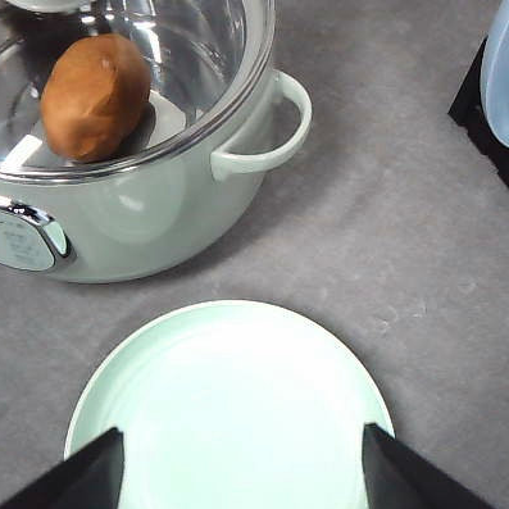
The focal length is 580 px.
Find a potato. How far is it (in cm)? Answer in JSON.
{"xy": [94, 96], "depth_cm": 36.1}
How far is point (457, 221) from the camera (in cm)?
44.9
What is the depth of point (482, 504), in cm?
9.2
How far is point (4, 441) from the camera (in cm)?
37.7
